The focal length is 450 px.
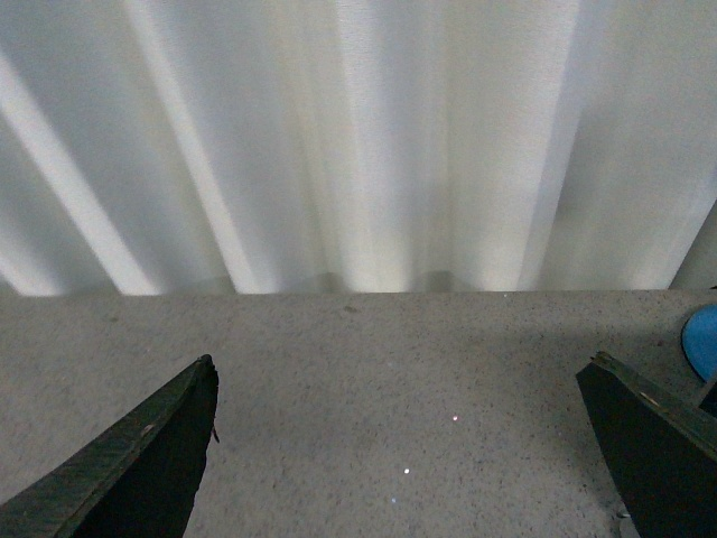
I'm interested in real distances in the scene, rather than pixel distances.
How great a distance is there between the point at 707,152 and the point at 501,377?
26.3 centimetres

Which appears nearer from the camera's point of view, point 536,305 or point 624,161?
point 624,161

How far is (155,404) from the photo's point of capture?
3.13 inches

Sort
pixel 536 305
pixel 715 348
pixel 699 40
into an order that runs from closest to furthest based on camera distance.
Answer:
pixel 699 40
pixel 715 348
pixel 536 305

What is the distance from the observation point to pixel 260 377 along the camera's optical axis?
449 millimetres

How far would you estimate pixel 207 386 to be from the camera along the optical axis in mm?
90

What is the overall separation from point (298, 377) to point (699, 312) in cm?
40.9

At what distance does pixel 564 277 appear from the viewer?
1.817ft

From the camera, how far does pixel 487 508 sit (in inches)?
13.15

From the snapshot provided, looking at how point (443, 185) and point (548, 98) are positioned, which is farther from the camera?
point (443, 185)

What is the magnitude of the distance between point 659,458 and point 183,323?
0.510 metres

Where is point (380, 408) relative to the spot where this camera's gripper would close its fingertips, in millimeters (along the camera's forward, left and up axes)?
(307, -12, -100)

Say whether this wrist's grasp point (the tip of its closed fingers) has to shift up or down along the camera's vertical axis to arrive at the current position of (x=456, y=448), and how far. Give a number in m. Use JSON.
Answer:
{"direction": "down", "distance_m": 0.123}

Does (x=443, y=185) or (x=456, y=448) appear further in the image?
(x=443, y=185)

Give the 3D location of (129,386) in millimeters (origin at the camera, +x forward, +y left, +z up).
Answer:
(453, 233, -113)

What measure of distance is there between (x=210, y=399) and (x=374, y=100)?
332mm

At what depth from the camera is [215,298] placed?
1.800 ft

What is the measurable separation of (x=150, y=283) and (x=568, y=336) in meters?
0.478

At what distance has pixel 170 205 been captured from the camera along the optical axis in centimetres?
49.5

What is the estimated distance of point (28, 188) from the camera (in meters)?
0.492

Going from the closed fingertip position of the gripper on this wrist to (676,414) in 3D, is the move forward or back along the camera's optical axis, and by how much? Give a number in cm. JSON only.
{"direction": "back", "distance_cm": 2.3}

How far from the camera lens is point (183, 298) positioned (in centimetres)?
55.4

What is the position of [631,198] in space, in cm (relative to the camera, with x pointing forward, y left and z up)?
(44.8, -27.6, 7.7)

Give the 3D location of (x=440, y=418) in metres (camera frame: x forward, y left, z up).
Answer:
(0.396, -0.073, -0.127)

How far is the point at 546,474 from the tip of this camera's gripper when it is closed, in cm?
31.5

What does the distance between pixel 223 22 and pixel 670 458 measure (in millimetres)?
393

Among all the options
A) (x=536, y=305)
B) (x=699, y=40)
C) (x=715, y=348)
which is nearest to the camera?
(x=699, y=40)
